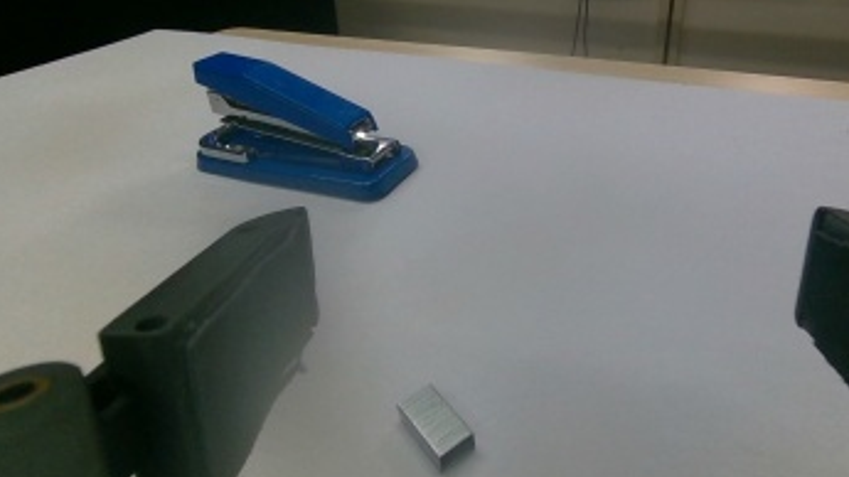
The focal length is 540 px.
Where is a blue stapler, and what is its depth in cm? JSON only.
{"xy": [294, 138], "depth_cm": 30.2}
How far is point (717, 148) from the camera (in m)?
0.317
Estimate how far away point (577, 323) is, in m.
0.204
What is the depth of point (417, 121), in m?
0.370
